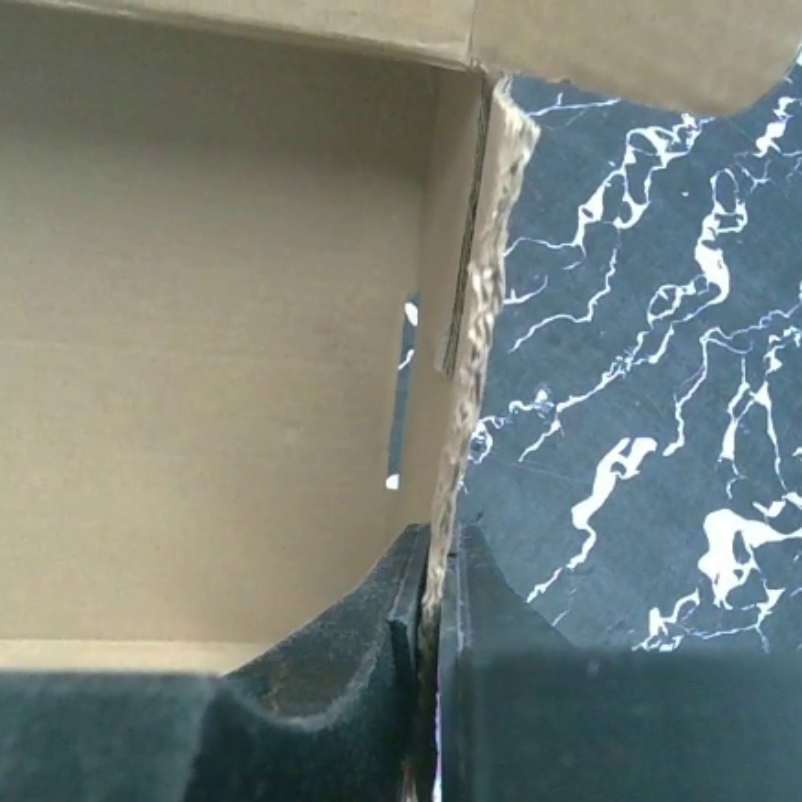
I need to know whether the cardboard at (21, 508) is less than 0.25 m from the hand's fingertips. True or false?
true
